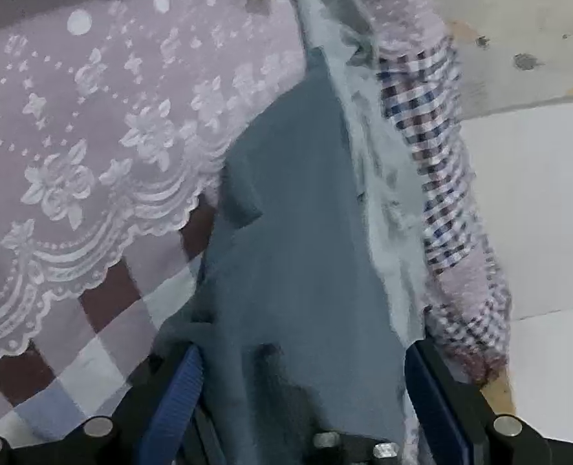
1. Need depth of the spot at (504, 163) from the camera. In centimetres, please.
~140 centimetres
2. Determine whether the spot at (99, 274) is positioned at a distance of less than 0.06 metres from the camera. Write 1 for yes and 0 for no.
0
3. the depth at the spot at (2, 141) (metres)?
~0.09 metres
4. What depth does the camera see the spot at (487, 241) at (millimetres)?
~1539 millimetres
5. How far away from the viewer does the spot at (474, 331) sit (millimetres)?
~1259 millimetres
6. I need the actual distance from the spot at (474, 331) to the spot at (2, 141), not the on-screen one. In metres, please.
~1.43 metres
